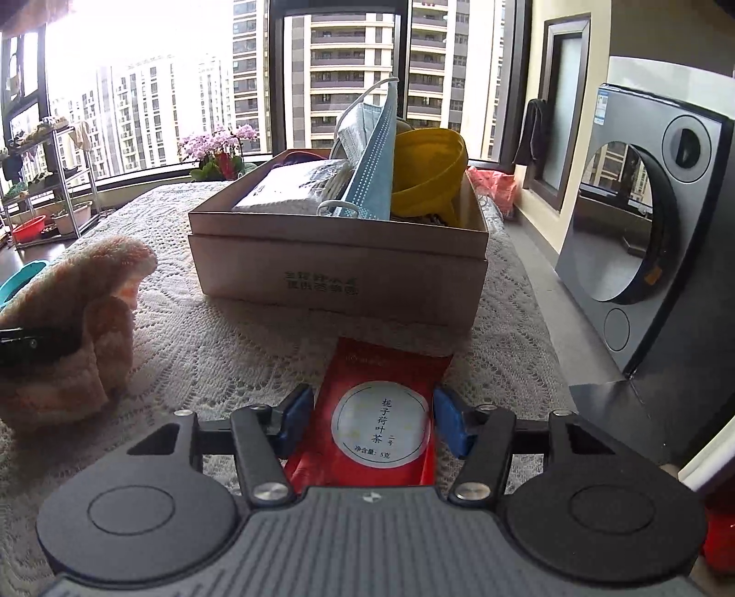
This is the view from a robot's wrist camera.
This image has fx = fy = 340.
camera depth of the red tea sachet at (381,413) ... 0.15 metres
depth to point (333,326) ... 0.21 metres
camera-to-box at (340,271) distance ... 0.21 metres
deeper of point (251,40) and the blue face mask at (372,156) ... Point (251,40)
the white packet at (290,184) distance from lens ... 0.24 metres
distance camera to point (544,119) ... 1.30 metres
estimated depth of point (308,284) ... 0.22 metres
